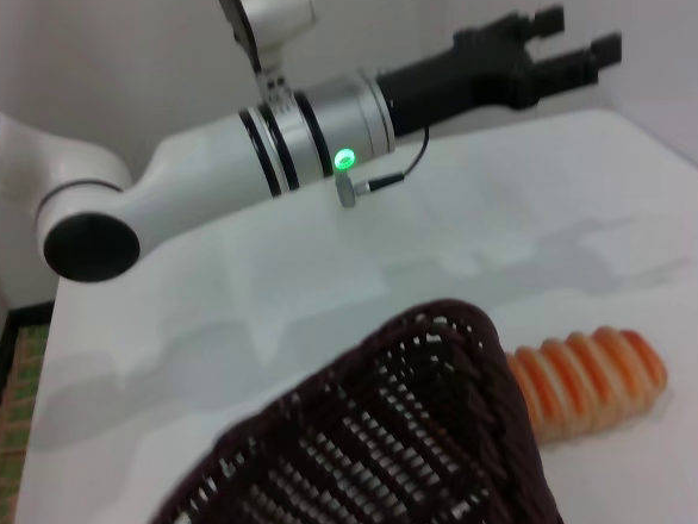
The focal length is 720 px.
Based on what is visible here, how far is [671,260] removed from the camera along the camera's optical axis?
610mm

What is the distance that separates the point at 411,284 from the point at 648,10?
1.236 ft

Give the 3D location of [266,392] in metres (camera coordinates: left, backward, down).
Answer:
(0.064, -0.558, 0.101)

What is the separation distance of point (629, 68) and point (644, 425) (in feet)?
1.516

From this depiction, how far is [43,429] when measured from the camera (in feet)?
1.848

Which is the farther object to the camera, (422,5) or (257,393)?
(422,5)

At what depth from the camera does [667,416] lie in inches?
18.88

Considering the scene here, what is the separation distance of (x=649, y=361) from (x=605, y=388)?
1.54 inches

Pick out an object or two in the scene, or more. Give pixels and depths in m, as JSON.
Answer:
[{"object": "loaf", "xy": [586, 379], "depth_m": 0.451}]

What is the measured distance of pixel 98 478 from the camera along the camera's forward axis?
1.691ft

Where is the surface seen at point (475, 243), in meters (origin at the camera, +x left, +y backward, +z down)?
(-0.119, -0.673, -0.017)

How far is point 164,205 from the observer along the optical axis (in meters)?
0.435

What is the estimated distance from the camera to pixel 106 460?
528mm

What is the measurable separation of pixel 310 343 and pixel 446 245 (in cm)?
16.9

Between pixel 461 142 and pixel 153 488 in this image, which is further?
pixel 461 142

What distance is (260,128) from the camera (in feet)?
1.459

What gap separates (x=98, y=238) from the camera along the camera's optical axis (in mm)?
426

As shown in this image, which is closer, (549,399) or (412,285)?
(549,399)
